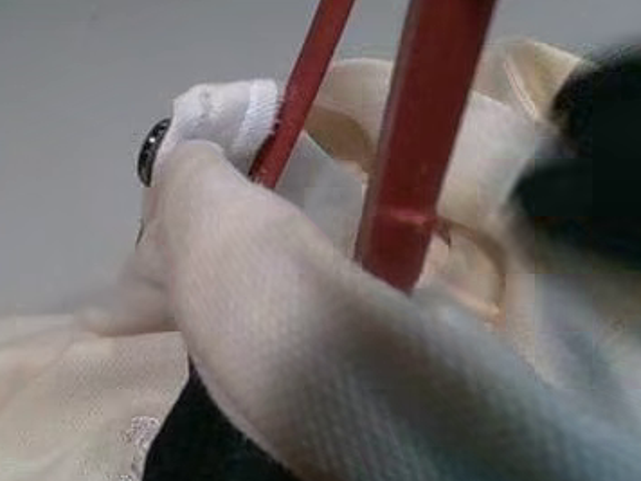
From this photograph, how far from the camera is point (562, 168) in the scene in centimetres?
11.1

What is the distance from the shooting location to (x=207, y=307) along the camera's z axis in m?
0.061

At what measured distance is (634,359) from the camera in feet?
0.342

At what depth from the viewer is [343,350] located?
56 millimetres

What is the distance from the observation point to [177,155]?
0.084 m

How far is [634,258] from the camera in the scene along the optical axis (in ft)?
0.348

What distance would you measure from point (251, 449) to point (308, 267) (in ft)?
0.051

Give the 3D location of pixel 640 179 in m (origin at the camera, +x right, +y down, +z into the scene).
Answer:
(0.045, -0.009, 0.107)

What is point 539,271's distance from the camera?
0.368ft

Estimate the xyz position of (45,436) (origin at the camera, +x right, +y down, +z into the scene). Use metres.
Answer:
(-0.046, 0.033, 0.119)

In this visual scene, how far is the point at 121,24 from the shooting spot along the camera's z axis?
0.444 meters

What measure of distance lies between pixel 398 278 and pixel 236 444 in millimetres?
20

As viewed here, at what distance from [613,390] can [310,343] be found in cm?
6.1

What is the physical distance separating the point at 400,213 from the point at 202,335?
19 mm

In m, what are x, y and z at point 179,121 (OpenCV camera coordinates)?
(-0.019, -0.016, 0.097)

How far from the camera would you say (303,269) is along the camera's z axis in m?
0.059
